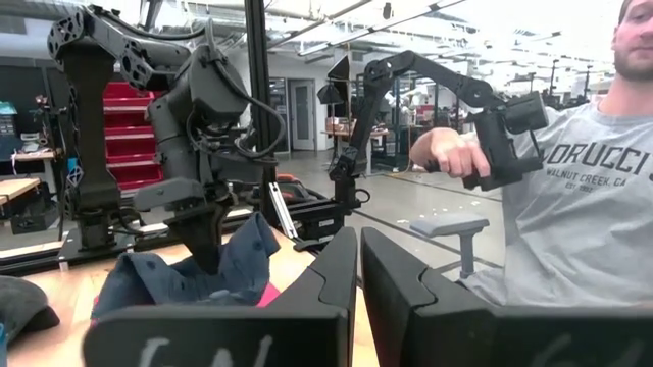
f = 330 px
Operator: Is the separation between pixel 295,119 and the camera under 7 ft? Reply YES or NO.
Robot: NO
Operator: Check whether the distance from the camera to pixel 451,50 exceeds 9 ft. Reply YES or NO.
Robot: YES
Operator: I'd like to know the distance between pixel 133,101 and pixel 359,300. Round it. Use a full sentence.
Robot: The distance separating pixel 133,101 and pixel 359,300 is roughly 13 ft.
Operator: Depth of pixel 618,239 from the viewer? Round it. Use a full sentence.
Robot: From where the picture was taken, pixel 618,239 is about 2 ft away.
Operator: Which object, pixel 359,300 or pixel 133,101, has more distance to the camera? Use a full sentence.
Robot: Between pixel 133,101 and pixel 359,300, the one that lies farther from the camera is pixel 133,101.
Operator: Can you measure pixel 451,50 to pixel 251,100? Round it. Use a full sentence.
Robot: The 3D distance between pixel 451,50 and pixel 251,100 comes to 18 ft.
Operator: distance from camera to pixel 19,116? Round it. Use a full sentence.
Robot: The camera is separated from pixel 19,116 by 11 ft.
